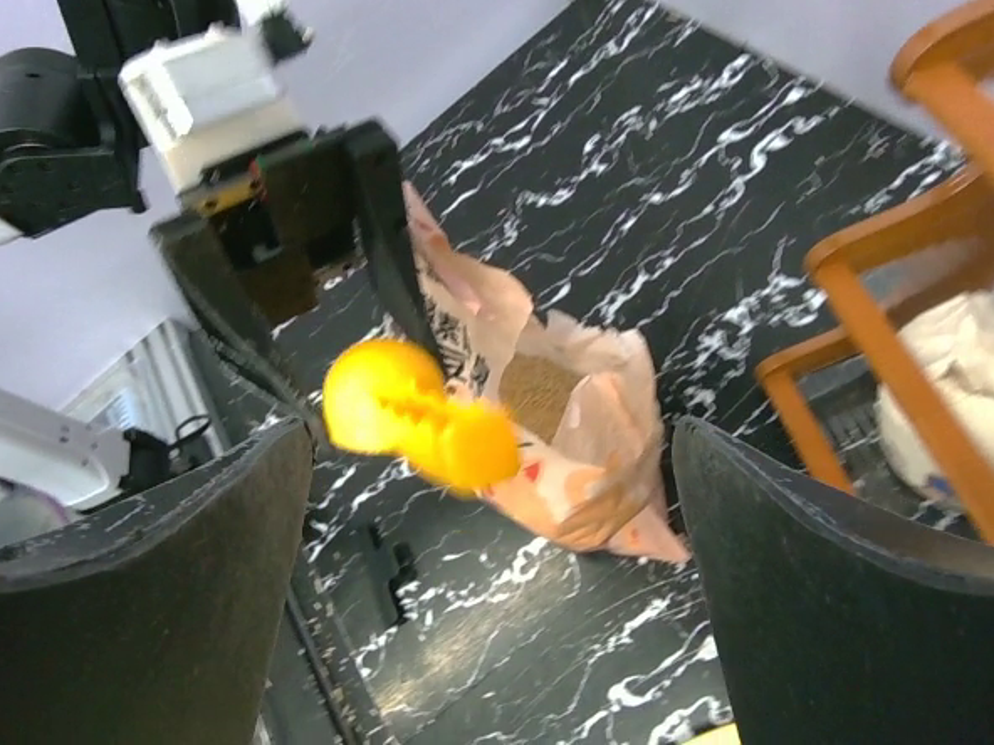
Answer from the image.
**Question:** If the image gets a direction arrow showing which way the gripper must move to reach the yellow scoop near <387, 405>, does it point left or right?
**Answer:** Left

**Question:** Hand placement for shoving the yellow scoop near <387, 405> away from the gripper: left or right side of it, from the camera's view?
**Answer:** Right

